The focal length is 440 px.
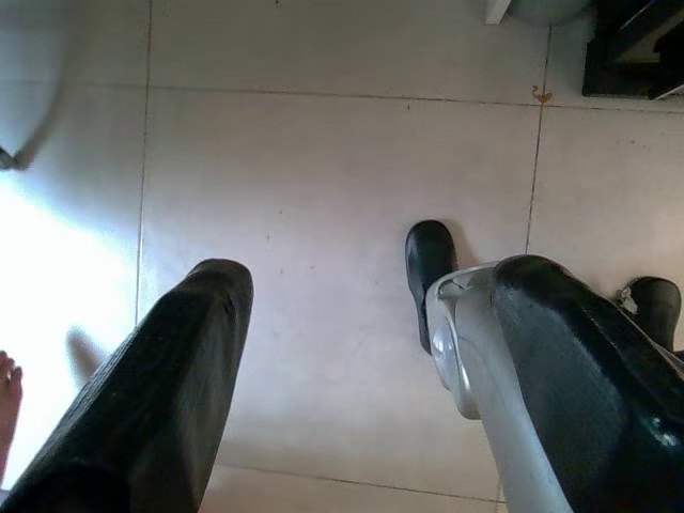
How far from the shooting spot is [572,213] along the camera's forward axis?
0.612 metres

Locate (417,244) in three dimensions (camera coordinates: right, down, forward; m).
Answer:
(0.095, -0.018, 0.611)

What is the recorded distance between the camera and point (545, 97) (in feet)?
1.983

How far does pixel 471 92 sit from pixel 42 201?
69.5 cm

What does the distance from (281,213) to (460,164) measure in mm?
270

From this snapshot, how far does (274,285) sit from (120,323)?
266 millimetres

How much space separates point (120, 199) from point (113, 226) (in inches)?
1.74

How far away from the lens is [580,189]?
60.9 cm

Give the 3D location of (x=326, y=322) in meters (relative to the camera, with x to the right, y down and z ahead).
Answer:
(-0.035, 0.099, 0.655)

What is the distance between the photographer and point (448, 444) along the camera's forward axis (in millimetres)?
655

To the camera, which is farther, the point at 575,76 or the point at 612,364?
the point at 575,76

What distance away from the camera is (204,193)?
25.91 inches

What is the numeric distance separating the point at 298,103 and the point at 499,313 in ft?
1.937

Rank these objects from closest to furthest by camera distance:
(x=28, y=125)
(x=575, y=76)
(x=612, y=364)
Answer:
1. (x=612, y=364)
2. (x=575, y=76)
3. (x=28, y=125)

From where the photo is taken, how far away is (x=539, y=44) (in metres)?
0.600

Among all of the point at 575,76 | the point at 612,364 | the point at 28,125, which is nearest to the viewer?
the point at 612,364

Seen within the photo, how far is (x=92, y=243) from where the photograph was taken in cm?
69.3

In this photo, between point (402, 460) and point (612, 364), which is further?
point (402, 460)

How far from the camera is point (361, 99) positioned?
0.625 meters

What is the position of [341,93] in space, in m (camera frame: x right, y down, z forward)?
(-0.012, -0.237, 0.626)

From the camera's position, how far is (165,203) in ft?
2.199

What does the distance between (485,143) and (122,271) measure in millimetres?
593
